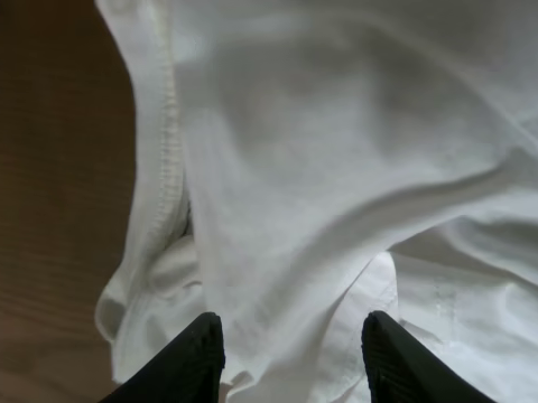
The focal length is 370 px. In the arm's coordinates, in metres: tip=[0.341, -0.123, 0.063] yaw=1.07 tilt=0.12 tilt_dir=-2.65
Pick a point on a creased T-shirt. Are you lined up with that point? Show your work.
Creased T-shirt: at (396, 141)
Spot straight below the gripper: (303, 239)
Error right in the image ≈ 0.031 m
Error up in the image ≈ 0.040 m
Image right, in the arm's axes = (cos(yaw), sin(yaw)) = (cos(1.07), sin(1.07)) = (0.480, 0.877)
Image up, in the arm's axes = (-sin(yaw), cos(yaw)) = (-0.877, 0.480)
Move = error right × image right + error up × image up = 0.031 × (0.480, 0.877) + 0.040 × (-0.877, 0.480) = (-0.020, 0.046) m
New position = tip + move = (0.341, -0.123) + (-0.020, 0.046) = (0.321, -0.077) m
Length of the move = √((-0.020)² + 0.046²) = 0.050 m
Lined up (within 0.02 m)? 0.050 ≥ 0.02, so no
